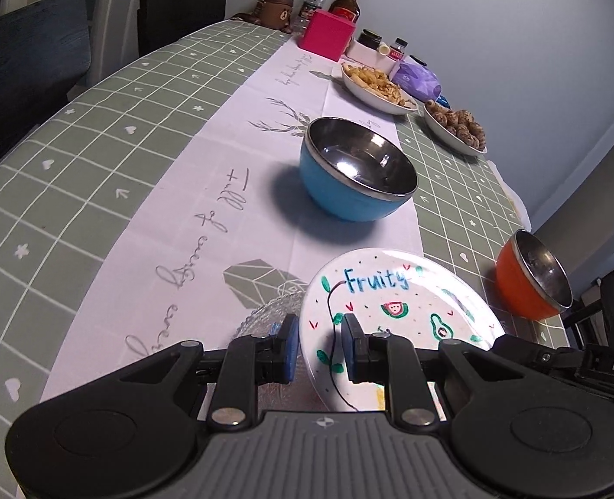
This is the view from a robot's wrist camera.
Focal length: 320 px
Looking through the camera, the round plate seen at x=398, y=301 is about 194 mm away.
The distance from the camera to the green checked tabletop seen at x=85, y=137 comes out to 277 mm.
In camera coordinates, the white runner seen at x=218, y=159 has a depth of 332 mm.
